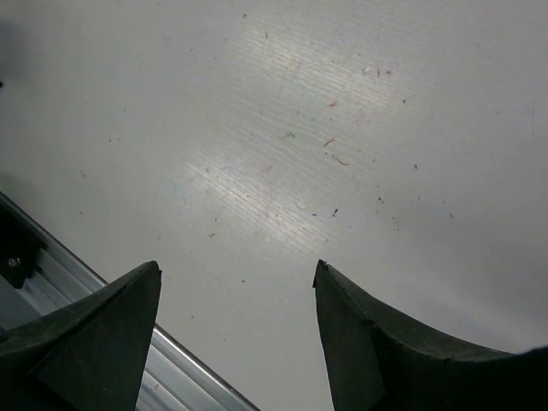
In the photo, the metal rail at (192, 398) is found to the left of the gripper.
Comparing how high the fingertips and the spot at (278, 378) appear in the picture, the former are higher.
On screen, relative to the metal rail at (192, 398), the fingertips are higher.
